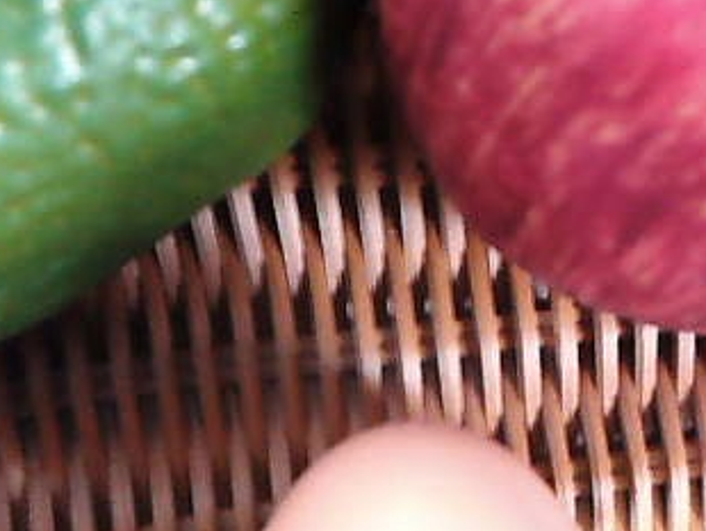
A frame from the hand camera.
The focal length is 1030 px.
viewer distance to the spot at pixel [92, 422] (meters):
0.13
camera-to-spot at pixel [702, 304] distance (meters):
0.08
viewer distance to the spot at pixel [438, 297] (meters):
0.13
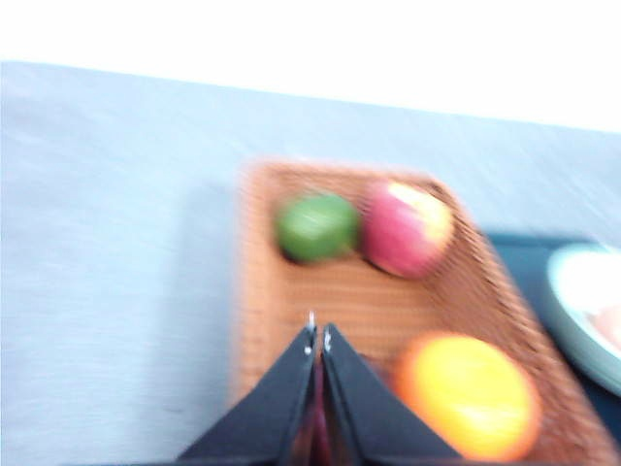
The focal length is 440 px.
viewer distance to the green fruit @ [315, 226] (meters):
0.35
camera-to-basket @ [359, 302] distance (meters):
0.36
viewer distance to the spot at pixel [441, 83] (meters):
0.72
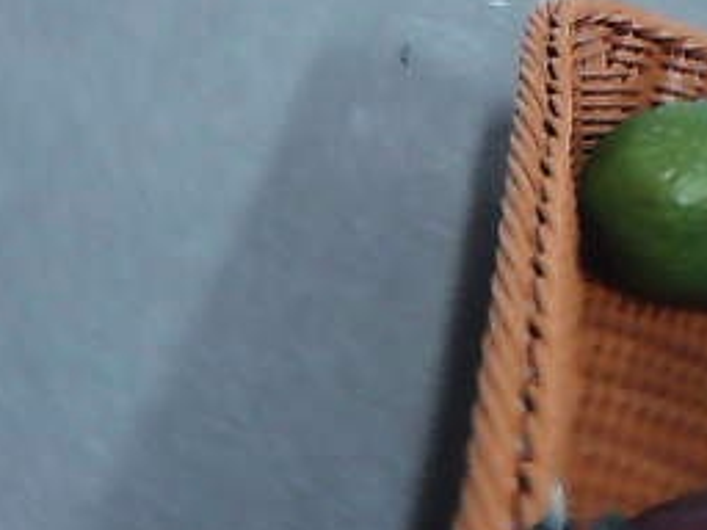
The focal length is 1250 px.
viewer distance to the basket @ [628, 396] (meters):
0.32
camera-to-spot at pixel [520, 282] distance (meters):
0.25
viewer distance to the spot at pixel [122, 125] (meters):
0.38
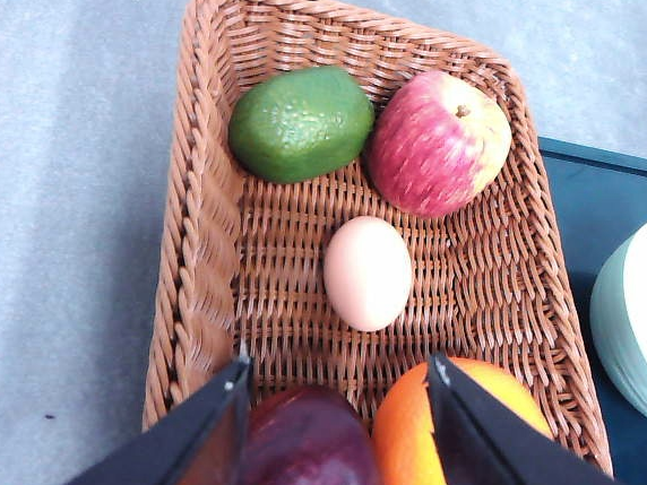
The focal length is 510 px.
viewer distance to the spot at pixel [54, 266] (meters):
0.25
camera-to-basket @ [199, 259] distance (meters):
0.21
viewer distance to the spot at pixel [278, 5] (meters):
0.27
